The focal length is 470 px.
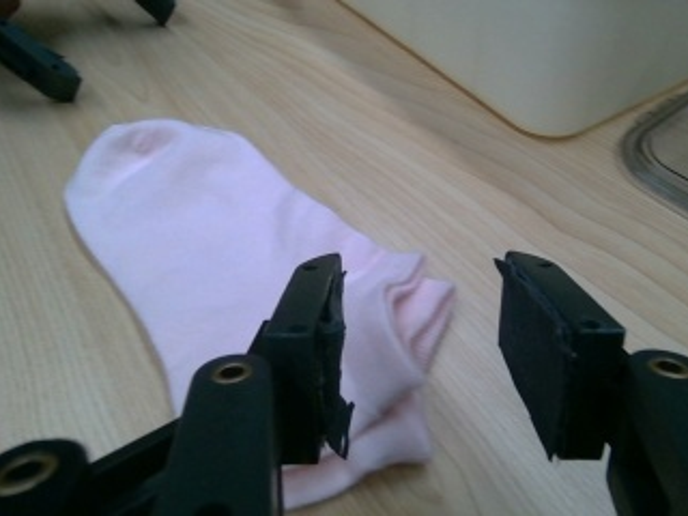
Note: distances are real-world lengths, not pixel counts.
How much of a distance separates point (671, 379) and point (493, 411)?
0.301 ft

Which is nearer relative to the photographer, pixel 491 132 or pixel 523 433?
pixel 523 433

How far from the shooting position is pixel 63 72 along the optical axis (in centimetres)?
25.5

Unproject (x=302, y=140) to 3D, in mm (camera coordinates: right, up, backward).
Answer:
(-21, 59, -239)

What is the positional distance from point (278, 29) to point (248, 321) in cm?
23.0

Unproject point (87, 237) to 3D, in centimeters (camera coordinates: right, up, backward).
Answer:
(-10.5, 0.8, -20.1)

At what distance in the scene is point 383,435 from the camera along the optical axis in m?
0.143

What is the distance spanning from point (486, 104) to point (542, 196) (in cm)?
7.4

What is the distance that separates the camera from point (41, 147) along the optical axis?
0.246 m

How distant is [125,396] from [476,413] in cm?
11.4

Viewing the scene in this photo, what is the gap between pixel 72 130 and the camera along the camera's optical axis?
0.254m

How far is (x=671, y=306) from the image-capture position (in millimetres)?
165

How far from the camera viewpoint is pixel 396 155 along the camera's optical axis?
0.747 feet

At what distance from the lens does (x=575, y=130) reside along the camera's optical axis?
222 millimetres

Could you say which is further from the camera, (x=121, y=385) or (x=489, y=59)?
(x=489, y=59)

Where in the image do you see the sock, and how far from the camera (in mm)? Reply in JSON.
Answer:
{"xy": [209, 235], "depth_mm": 194}

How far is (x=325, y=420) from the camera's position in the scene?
0.252ft

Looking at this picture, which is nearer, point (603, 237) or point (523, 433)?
point (523, 433)
